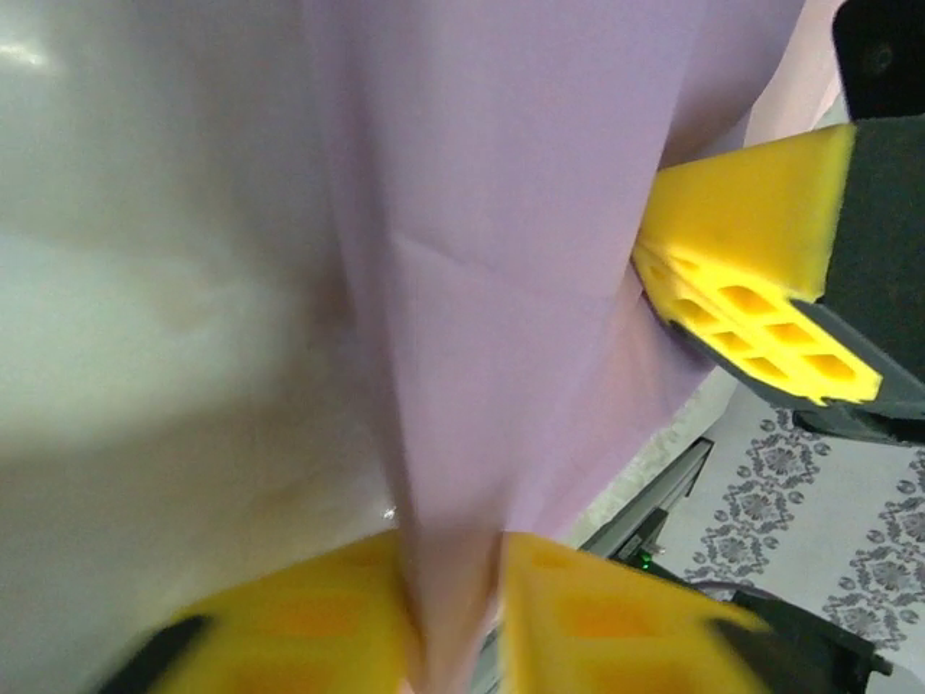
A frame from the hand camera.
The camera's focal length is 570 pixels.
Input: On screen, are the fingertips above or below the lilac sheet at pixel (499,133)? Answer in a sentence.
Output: The fingertips appear below the lilac sheet at pixel (499,133) in the 2D image.
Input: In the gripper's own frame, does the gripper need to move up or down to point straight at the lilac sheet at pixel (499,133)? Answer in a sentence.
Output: For pointing at the lilac sheet at pixel (499,133), the required vertical shift in the gripper's frame is up.
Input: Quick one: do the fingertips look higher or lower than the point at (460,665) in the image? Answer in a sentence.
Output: The fingertips are higher in the image.
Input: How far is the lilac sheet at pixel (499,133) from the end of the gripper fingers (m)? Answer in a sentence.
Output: From the fingertips, the distance to the lilac sheet comes to 0.066 metres.
